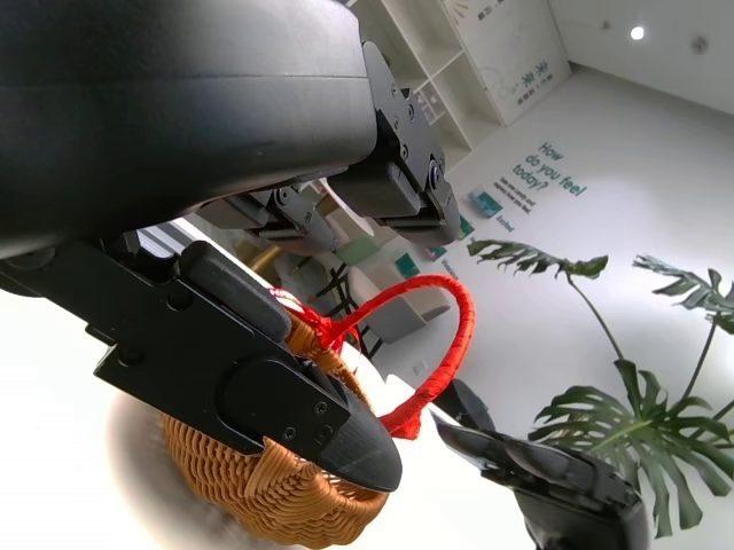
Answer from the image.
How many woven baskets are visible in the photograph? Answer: One woven basket.
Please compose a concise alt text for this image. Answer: A black robotic gripper beside a woven basket with a red handle, in a bright room with a leafy plant.
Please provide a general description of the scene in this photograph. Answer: Black robotic gripper parts occupy the foreground, close to a brown woven basket that rests on a bright white surface and has a red-wrapped handle. The view is tilted, and the background includes a pale wall with printed lettering, white shelving and a plant with large, split green leaves.
Please tell me whether the surface at [479, 277] or the basket @ [247, 474] is farther from the camera. Answer: surface at [479, 277]
